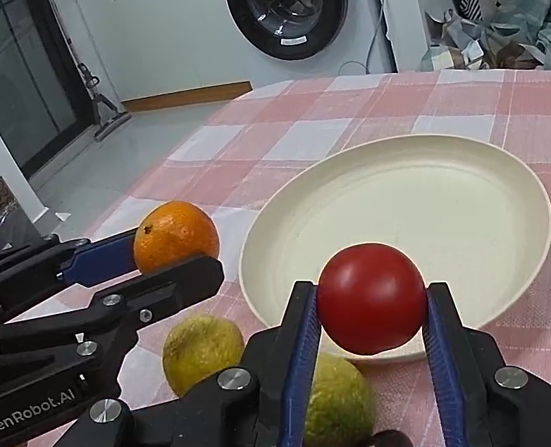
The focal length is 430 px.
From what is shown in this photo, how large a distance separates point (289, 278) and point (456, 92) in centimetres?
27.1

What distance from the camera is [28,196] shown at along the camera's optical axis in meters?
1.511

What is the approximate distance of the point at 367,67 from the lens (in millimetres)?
1366

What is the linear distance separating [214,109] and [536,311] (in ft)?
6.380

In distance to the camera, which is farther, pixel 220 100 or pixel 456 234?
pixel 220 100

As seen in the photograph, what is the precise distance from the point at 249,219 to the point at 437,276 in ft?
0.567

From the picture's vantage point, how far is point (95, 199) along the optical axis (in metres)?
1.766

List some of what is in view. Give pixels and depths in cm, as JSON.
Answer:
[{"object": "red tomato", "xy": [371, 298], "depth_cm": 10.5}]

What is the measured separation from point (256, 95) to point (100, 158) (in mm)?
1816

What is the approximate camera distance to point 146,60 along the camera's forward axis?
2.141 meters

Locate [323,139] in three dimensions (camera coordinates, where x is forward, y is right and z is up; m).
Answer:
(0.422, 0.046, 0.084)

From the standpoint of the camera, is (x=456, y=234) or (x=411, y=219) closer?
(x=456, y=234)

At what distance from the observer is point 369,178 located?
0.328 meters

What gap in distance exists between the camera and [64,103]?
2259 mm

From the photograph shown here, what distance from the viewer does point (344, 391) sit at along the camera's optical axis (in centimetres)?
16.7

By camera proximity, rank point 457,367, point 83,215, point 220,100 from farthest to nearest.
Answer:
1. point 220,100
2. point 83,215
3. point 457,367

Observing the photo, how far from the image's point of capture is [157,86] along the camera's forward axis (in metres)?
2.236

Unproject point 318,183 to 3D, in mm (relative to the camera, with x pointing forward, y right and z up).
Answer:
(335, 33, 31)
